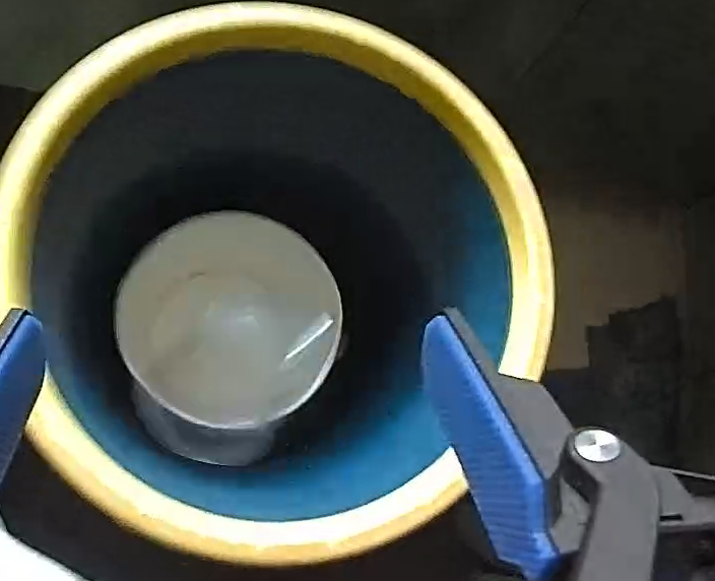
[request] Estimate the camera's range to the surface at (479, 376). I need it in inches. Tell me briefly.
[reply] I'd say 4.1 in.
[request] Depth check: which is nearer the camera, the surface at (525, 555) or the surface at (479, 79)? Tell me briefly.
[reply] It looks like the surface at (525, 555) is nearer.
[request] Is the surface at (218, 459) at less than 8.7 in from the camera? Answer yes or no.
[reply] no
[request] camera to the surface at (139, 65) distance pls
I need it in inches. Tell me briefly.
[reply] It's about 9.1 in away.
[request] Looking at this photo, what's the depth of the surface at (66, 551)? I need it in inches. Tell me briefly.
[reply] It's 28.7 in away.
